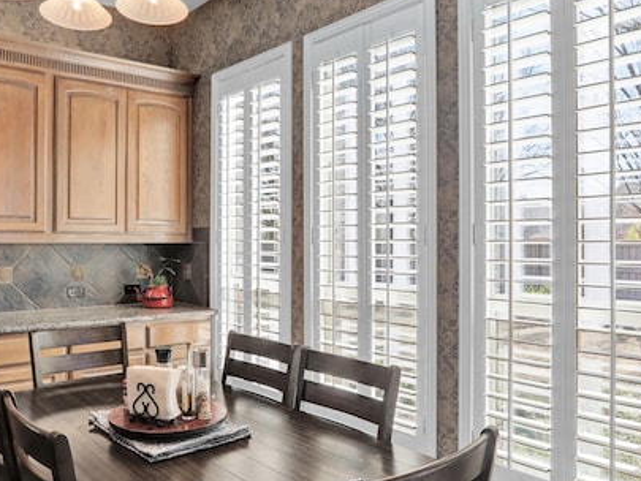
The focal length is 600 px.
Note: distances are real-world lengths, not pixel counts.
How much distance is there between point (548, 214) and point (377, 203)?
805 millimetres

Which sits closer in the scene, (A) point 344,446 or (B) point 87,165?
(A) point 344,446

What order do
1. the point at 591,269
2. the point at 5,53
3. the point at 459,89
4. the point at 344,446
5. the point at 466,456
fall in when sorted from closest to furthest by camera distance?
the point at 466,456 → the point at 344,446 → the point at 591,269 → the point at 459,89 → the point at 5,53

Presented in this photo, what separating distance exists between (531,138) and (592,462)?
111 centimetres

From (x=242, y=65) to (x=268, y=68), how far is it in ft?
0.85

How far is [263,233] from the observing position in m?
3.51

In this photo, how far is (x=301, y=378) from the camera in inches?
86.1

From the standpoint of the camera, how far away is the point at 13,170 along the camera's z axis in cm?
334

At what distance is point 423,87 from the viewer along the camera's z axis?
2.57m

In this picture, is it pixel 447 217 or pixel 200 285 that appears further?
pixel 200 285

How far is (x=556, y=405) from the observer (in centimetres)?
212

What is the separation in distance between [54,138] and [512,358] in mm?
2837

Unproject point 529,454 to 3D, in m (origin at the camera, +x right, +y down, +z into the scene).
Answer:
(0.74, 0.77, 2.21)

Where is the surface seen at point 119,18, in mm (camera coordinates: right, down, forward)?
(-1455, -1608, 4208)

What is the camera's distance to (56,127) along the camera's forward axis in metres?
3.52

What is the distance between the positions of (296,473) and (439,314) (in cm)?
117

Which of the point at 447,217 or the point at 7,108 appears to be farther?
the point at 7,108

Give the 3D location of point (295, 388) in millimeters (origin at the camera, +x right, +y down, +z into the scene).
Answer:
(-96, 544, 2205)

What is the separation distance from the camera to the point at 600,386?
202cm

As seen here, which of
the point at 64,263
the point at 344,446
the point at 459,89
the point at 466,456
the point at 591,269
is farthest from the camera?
the point at 64,263

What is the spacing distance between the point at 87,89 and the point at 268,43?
1.18 m

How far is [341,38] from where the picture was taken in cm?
297

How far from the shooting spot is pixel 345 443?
1.76 metres
